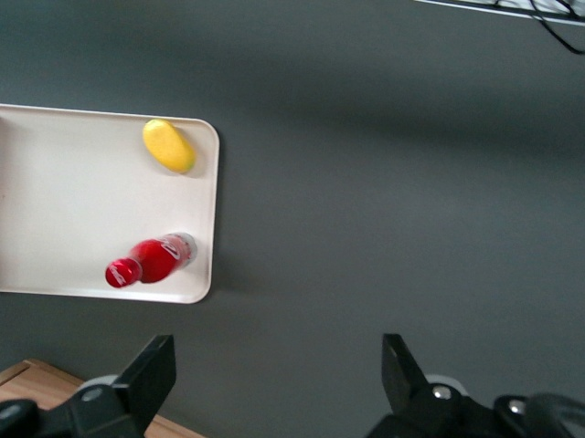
What's the camera depth reading for pixel [360, 236]? Measure in centimeters. Use a full sentence. Relative to the camera, pixel [360, 236] sits at a depth of 52.4 cm.
Give the pixel coordinates of the tray. (Use "unknown" if it's out of view.) [64, 182]
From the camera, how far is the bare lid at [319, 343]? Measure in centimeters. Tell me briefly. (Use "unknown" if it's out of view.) unknown
